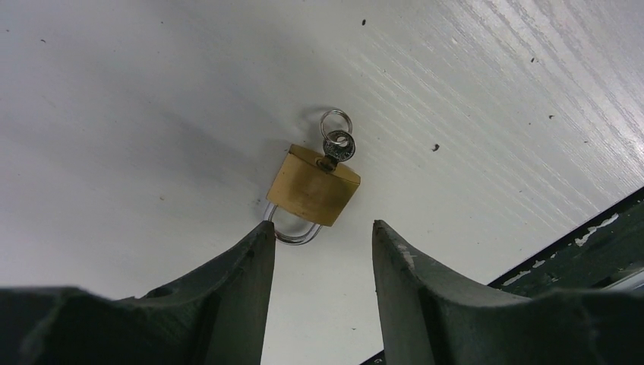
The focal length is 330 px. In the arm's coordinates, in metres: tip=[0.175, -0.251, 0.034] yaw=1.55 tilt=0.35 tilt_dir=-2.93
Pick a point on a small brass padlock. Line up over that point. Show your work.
Small brass padlock: at (316, 184)
Spot straight below the gripper: (324, 209)
Error right in the image ≈ -0.004 m
Error up in the image ≈ 0.015 m
Image right, in the arm's axes = (cos(yaw), sin(yaw)) = (cos(1.55), sin(1.55)) = (0.021, 1.000)
Image up, in the arm's axes = (-sin(yaw), cos(yaw)) = (-1.000, 0.021)
Move = error right × image right + error up × image up = -0.004 × (0.021, 1.000) + 0.015 × (-1.000, 0.021) = (-0.015, -0.004) m
New position = tip + move = (0.175, -0.251) + (-0.015, -0.004) = (0.160, -0.255) m
Distance to move = √((-0.015)² + (-0.004)²) = 0.016 m
Lined up to begin with (within 0.02 m)? 0.016 < 0.02, so yes
